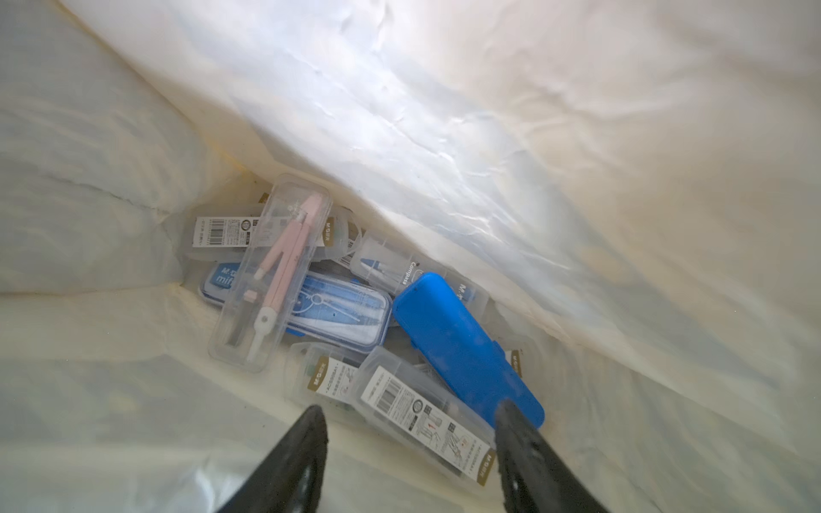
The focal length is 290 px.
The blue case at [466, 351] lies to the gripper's right.
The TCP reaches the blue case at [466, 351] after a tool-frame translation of 1.6 inches right, 2.6 inches down and 3.8 inches forward.
